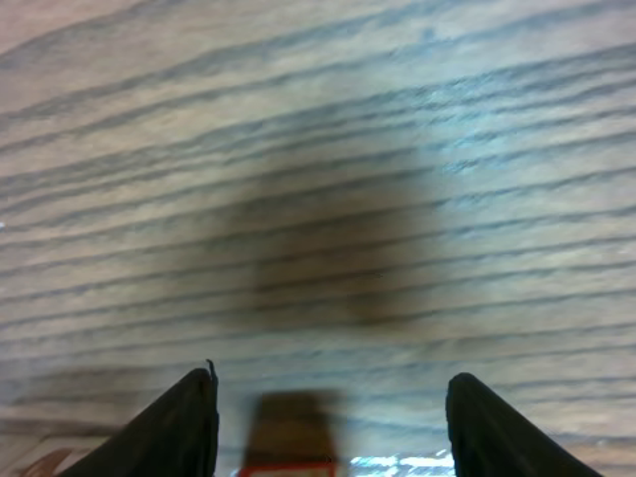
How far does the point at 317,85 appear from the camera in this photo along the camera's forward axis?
0.382ft

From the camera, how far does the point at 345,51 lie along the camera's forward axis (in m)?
0.115

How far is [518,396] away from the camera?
0.381 ft

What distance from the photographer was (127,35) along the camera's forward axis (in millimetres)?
122

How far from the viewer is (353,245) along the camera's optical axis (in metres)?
0.119

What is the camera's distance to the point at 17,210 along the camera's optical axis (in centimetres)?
13.1

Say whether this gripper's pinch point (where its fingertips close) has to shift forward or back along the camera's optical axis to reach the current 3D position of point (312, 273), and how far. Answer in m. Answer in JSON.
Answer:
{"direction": "forward", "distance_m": 0.026}

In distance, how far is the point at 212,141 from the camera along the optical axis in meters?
0.122

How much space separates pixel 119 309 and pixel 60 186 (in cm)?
4.0

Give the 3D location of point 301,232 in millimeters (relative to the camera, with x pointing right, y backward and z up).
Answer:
(-4, -120, 2)

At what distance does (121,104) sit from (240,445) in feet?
0.343

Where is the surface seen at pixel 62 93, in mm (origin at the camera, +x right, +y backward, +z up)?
(-73, -126, 42)

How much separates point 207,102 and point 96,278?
61mm

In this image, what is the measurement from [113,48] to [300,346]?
9.9 cm

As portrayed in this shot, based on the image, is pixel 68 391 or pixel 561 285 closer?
pixel 561 285

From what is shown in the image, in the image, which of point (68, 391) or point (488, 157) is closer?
point (488, 157)

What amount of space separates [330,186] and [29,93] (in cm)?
9.1

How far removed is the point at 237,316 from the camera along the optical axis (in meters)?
0.125

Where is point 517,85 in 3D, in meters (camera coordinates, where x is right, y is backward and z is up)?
(0.053, -0.110, 0.040)

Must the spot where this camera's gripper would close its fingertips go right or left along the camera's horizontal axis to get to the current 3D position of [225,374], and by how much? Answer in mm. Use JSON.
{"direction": "left", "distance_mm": 32}

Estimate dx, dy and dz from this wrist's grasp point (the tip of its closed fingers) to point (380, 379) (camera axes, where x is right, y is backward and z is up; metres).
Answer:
(0.012, -0.026, -0.006)

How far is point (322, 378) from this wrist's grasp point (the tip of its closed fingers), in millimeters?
29

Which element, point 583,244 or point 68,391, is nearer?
point 583,244

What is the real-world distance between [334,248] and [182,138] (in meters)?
0.053

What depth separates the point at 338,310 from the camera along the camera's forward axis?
0.397 feet
